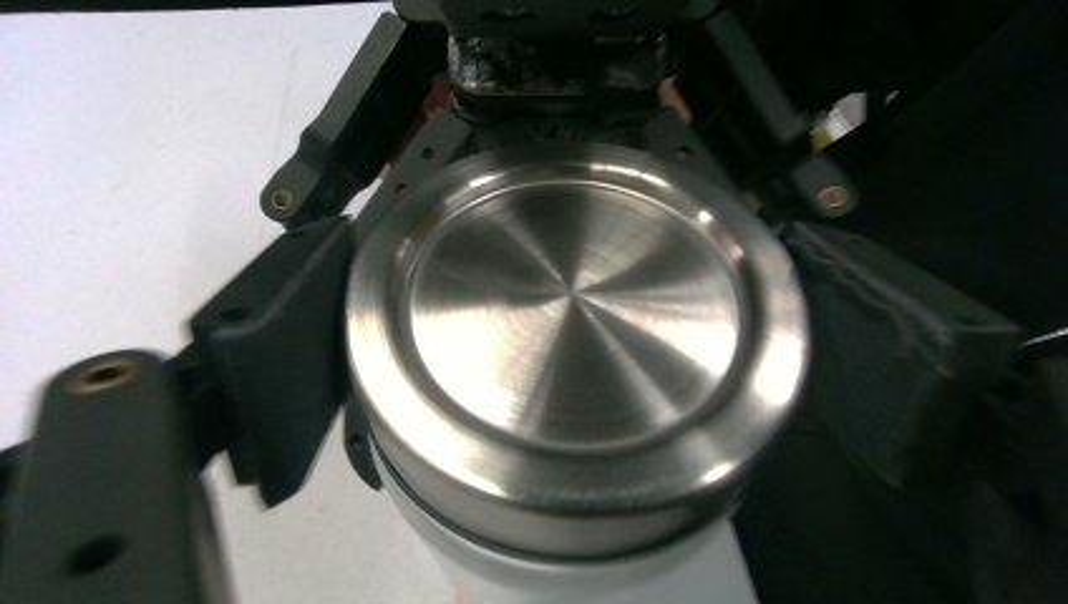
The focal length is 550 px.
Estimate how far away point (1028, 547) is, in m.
0.06
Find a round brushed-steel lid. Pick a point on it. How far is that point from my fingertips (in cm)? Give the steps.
Where the fingertips would meet: pixel (558, 278), depth ~ 10.8 cm
Round brushed-steel lid: pixel (580, 335), depth ~ 8.1 cm
Ahead = object depth - fingertip depth = 8.1 - 10.8 = -2.7 cm
Right of the fingertips ~ 0.2 cm
Down from the fingertips ~ 1.0 cm
Straight-line distance = sqrt(ahead**2 + right**2 + down**2) = sqrt((-2.7)**2 + 0.2**2 + 1.0**2) = 2.9 cm
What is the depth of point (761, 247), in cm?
8.8
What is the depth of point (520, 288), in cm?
8.6
